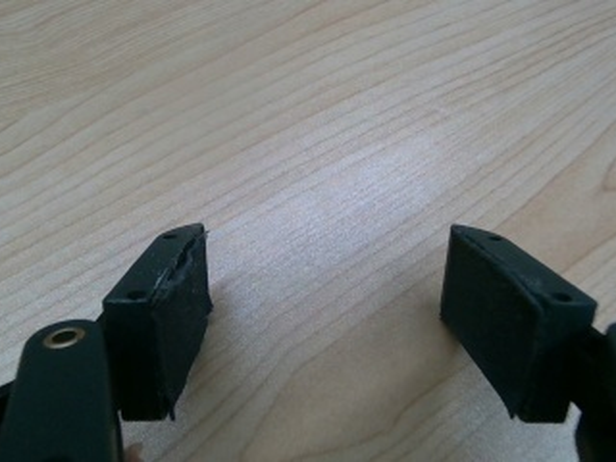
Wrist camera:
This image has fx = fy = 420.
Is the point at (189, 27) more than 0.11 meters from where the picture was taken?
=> Yes.
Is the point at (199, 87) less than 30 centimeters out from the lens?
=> Yes.
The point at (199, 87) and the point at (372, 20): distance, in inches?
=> 3.1
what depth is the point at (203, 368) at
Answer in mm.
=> 99
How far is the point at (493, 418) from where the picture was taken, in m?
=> 0.097
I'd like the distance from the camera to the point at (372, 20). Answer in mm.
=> 171
